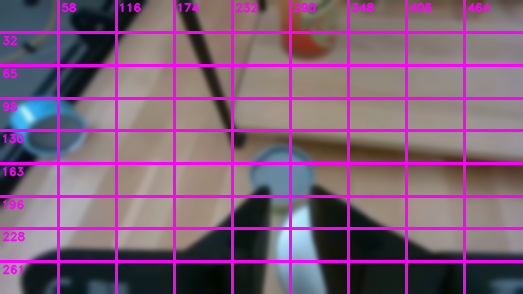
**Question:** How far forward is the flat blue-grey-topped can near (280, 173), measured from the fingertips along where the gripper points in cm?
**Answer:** Looks like 14.8 centimeters.

